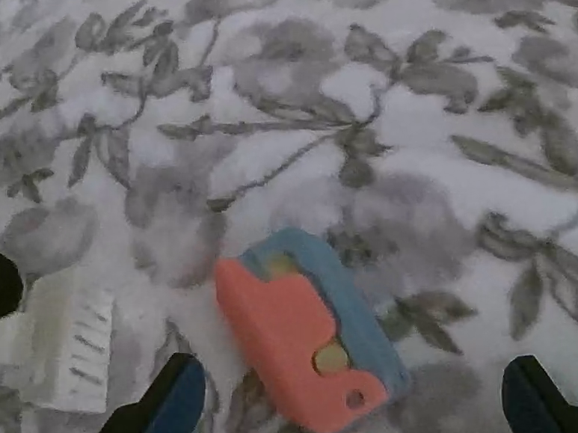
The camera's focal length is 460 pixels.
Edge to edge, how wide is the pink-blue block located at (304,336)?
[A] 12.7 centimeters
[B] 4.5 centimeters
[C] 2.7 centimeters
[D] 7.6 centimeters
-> B
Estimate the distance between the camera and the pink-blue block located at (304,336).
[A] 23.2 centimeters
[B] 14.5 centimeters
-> B
